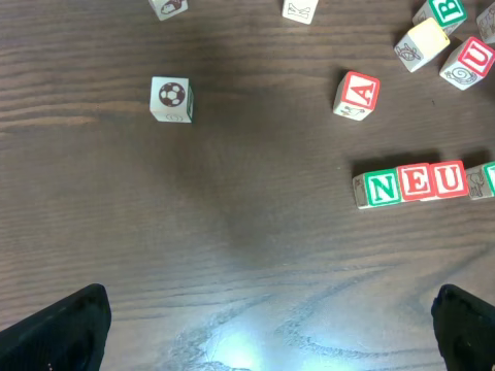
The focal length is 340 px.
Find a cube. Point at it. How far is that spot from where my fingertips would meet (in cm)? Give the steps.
Where the fingertips would meet: pixel (264, 304), depth ≈ 9.5 cm
Cube: pixel (425, 40), depth ≈ 29.8 cm
Forward = object depth − fingertip depth = 29.8 − 9.5 = 20.3 cm
Right of the fingertips ≈ 14.2 cm
Down from the fingertips ≈ -16.4 cm
Total distance = √(forward² + right² + down²) = √(20.3² + 14.2² + (-16.4)²) = 29.7 cm
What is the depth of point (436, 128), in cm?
32.2
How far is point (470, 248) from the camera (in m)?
0.31
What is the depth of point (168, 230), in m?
0.29
